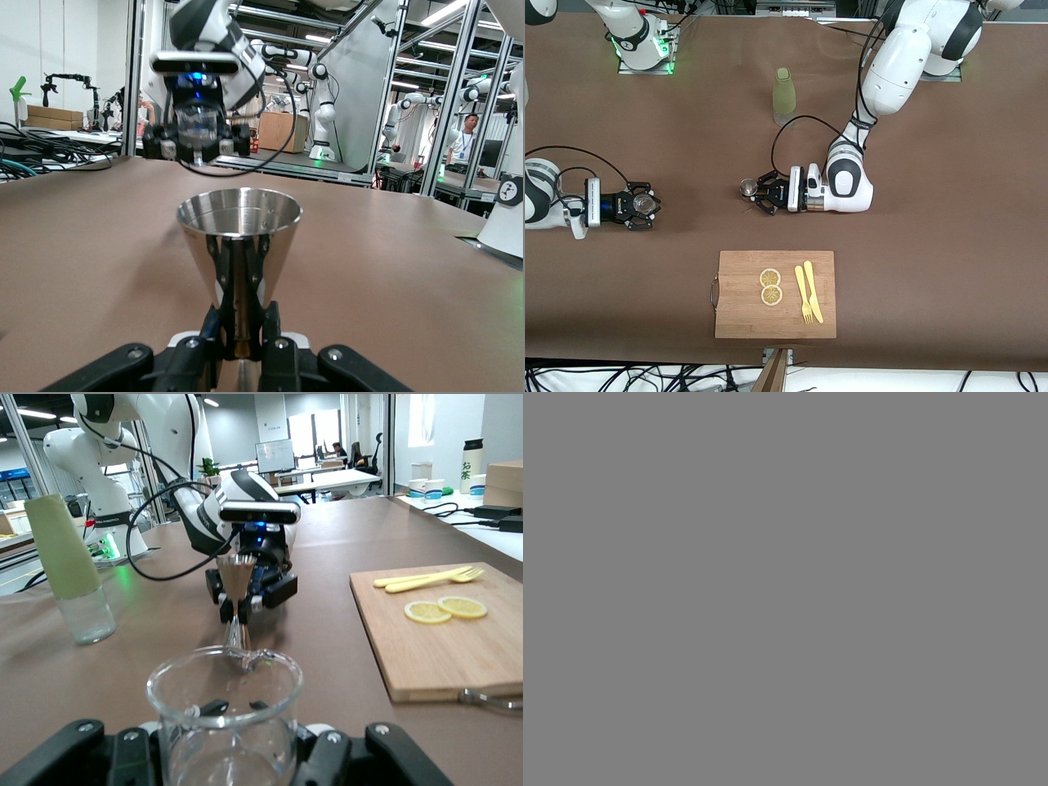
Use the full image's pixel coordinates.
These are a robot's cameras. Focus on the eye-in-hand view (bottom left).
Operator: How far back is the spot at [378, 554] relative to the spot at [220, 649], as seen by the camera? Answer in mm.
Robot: by 563 millimeters
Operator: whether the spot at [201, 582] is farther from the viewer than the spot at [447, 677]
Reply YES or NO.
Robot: YES
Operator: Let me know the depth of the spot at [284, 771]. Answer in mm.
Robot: Approximately 88 millimeters.
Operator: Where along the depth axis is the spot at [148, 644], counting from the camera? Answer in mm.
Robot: I'd say 491 millimeters.
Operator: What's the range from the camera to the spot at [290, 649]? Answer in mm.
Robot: About 422 millimeters.
